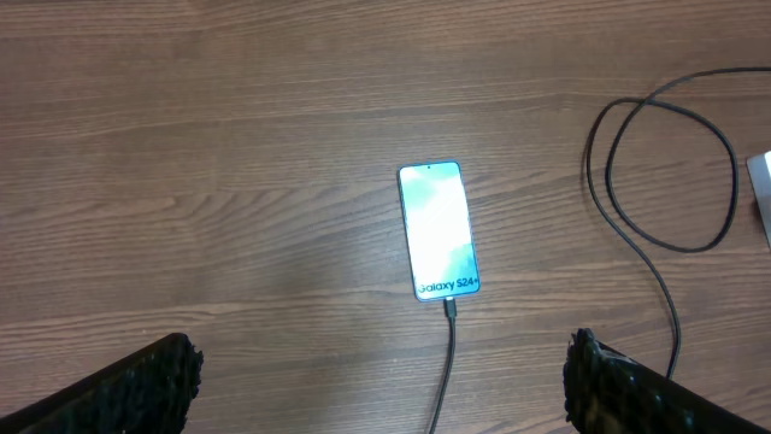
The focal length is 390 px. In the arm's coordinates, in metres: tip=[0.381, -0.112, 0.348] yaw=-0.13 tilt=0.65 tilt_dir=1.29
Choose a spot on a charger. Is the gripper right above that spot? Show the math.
Charger: pixel (451, 310)
Spot straight below the gripper: (350, 304)
Gap right in the picture ~ 0.113 m
Gap up in the picture ~ -0.005 m
Picture right, in the arm's axes = (cos(yaw), sin(yaw)) = (cos(-0.13), sin(-0.13)) = (0.992, -0.130)
Picture up, in the arm's axes = (-sin(yaw), cos(yaw)) = (0.130, 0.992)
Move = gap right * picture right + gap up * picture up = 0.113 * (0.992, -0.130) + (-0.005) * (0.130, 0.992) = (0.111, -0.020) m
Goal = tip + move = (0.381, -0.112) + (0.111, -0.020) = (0.492, -0.132) m
Length of the move = sqrt(0.111**2 + (-0.020)**2) = 0.113 m
Lined up (within 0.02 m)? 0.113 >= 0.02, so no
